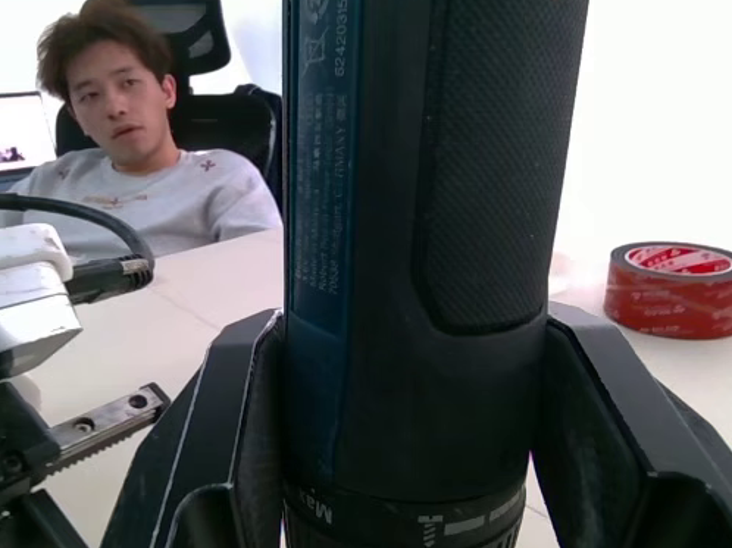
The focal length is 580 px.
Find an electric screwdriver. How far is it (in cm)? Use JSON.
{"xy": [431, 65], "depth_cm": 6.0}
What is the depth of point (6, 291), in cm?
10.9
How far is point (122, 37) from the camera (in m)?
0.929
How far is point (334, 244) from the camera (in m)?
0.068
